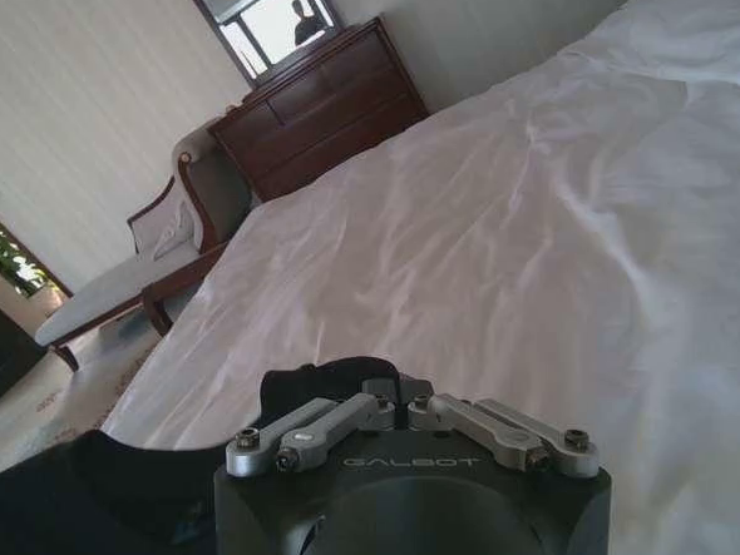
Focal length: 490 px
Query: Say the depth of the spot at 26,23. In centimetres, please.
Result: 291.5
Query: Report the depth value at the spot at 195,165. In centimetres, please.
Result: 268.0
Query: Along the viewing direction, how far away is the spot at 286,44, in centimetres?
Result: 289.1
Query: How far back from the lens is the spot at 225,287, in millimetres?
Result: 1043
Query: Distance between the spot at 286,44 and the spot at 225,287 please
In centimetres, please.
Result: 233.3
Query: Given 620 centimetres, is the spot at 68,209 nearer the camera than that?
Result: yes
